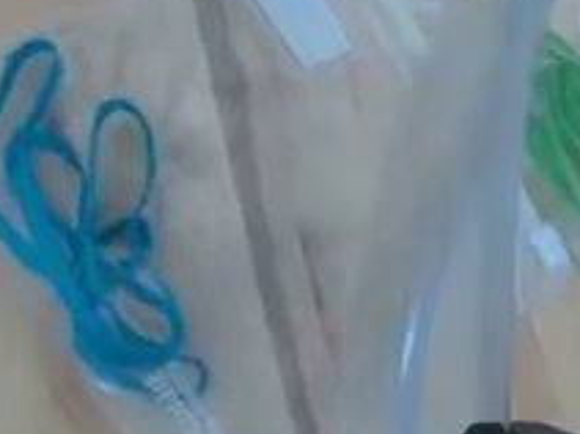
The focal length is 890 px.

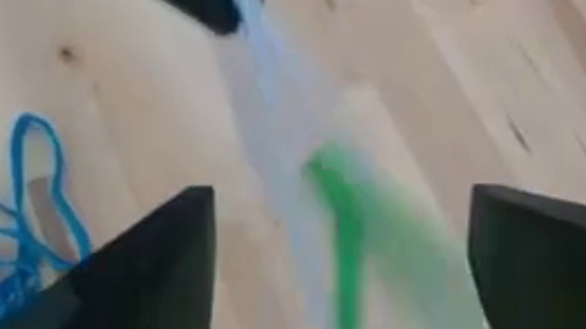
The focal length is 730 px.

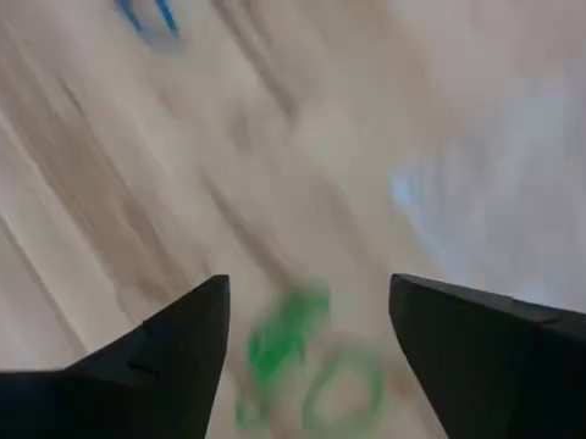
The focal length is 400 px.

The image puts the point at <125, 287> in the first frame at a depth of 27.7 centimeters.
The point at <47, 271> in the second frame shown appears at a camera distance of 32.3 centimeters.
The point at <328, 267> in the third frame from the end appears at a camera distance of 28.9 centimeters.
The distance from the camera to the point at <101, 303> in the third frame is 28.5 centimeters.
